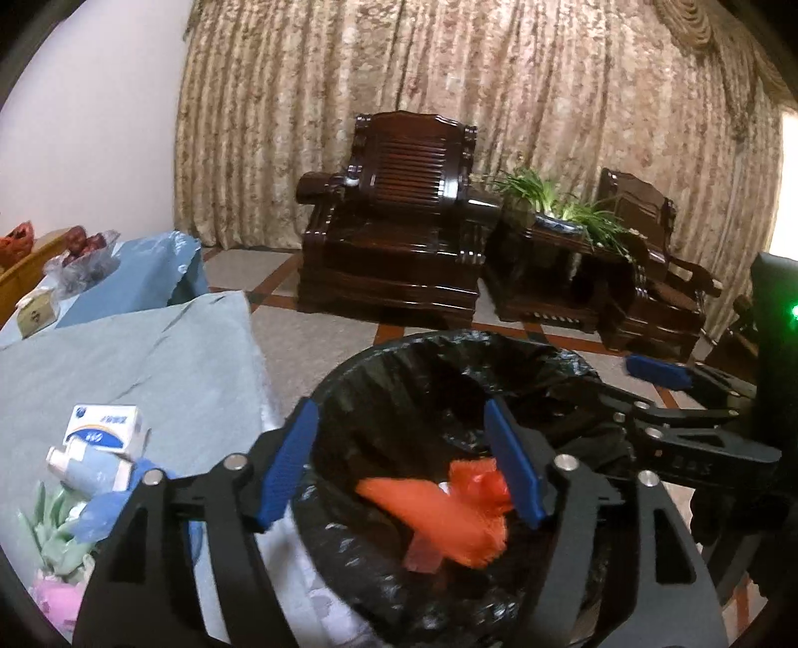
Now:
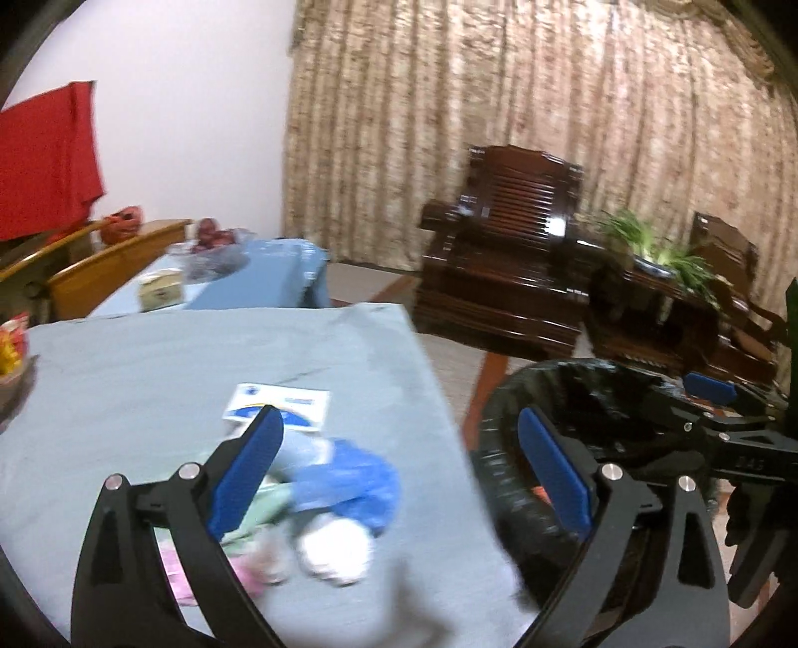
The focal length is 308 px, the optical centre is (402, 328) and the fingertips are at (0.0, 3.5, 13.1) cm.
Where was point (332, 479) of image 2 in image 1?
[111, 509]
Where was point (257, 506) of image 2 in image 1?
[54, 541]
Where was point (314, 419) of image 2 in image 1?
[123, 439]
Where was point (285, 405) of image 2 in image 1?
[104, 425]
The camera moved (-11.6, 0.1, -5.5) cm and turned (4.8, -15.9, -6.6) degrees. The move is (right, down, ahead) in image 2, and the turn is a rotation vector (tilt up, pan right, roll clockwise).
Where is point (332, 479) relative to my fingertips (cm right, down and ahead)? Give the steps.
Same point in image 1: (111, 509)
Lens distortion: too large to triangulate
Depth by eye ≈ 20.6 cm
Right of the camera ≈ -5.2 cm
Down from the camera ≈ 11.3 cm
From the fingertips = (right, down, depth) − fingertips = (-5.2, 11.3, 20.6) − (0.0, 3.5, 13.1) = (-5.2, 7.8, 7.5) cm
Is that point where the fingertips would close? no
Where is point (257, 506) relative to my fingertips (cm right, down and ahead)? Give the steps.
Same point in image 1: (54, 541)
Lens distortion: too large to triangulate
Depth by eye ≈ 18.2 cm
Right of the camera ≈ -10.8 cm
Down from the camera ≈ 13.2 cm
From the fingertips = (right, down, depth) − fingertips = (-10.8, 13.2, 18.2) − (0.0, 3.5, 13.1) = (-10.8, 9.7, 5.1) cm
Is that point where the fingertips would close? no
